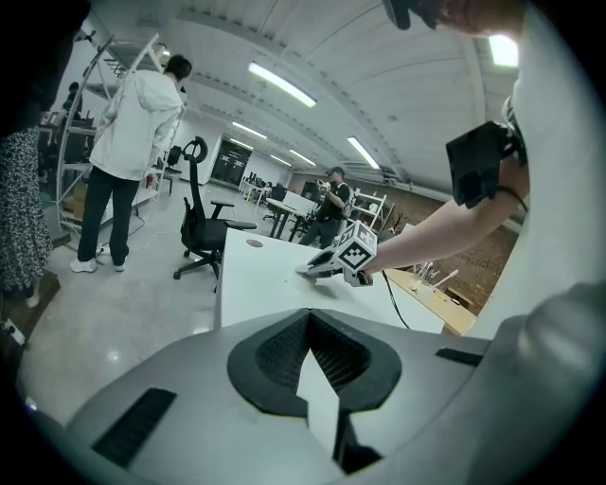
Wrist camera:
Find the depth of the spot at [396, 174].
~3441 mm
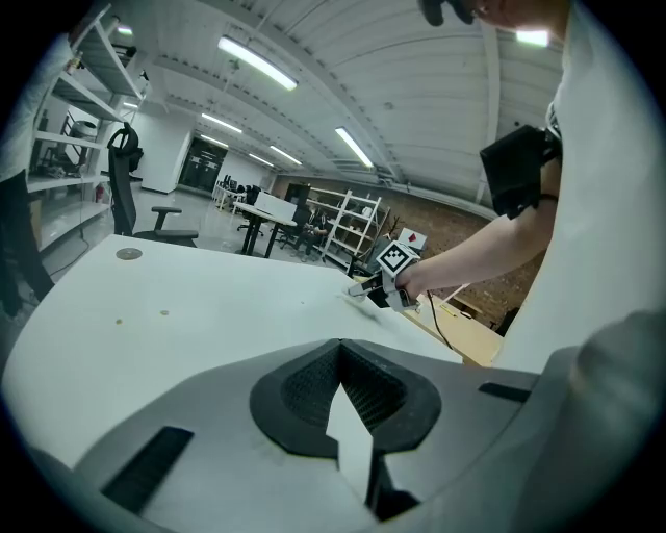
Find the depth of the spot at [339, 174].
~4735 mm
